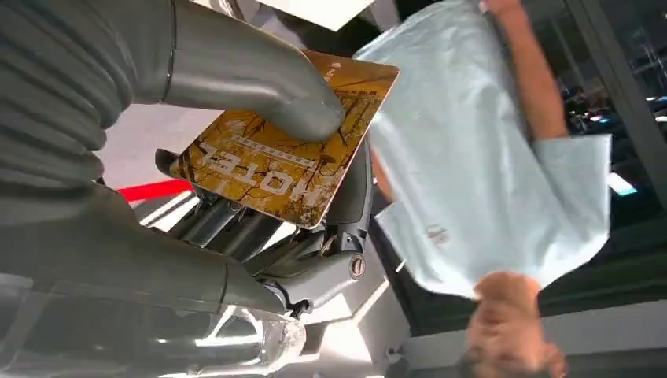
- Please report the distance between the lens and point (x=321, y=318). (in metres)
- 3.31 m
